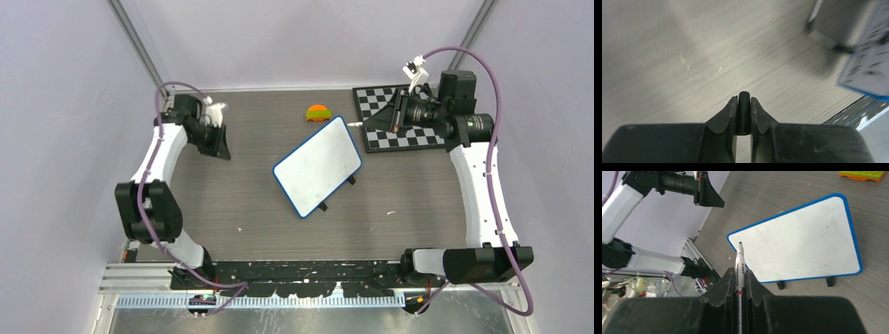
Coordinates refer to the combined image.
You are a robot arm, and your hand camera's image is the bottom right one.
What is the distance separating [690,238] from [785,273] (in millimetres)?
707

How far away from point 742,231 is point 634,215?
621 mm

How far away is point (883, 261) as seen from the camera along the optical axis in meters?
0.34

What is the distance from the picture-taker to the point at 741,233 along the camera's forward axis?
0.40 metres

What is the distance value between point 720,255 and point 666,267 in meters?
0.24

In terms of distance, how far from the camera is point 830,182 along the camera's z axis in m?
0.45

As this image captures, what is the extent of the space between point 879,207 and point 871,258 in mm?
130

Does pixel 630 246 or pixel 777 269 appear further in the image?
pixel 630 246

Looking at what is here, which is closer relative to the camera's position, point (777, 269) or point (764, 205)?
point (777, 269)

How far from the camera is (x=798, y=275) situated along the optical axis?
1.394ft

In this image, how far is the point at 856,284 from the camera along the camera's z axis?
0.36m

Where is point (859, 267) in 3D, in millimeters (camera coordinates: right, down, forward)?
(267, 31, 336)

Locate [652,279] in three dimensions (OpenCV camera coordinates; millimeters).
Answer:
(-593, 164, 949)

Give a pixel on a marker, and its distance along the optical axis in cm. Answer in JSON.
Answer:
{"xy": [739, 254], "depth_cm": 16.6}

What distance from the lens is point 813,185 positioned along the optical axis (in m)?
0.48

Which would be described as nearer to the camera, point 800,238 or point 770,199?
point 800,238

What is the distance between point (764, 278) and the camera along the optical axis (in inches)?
19.23

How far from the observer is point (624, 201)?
396 mm

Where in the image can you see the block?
(860, 175)
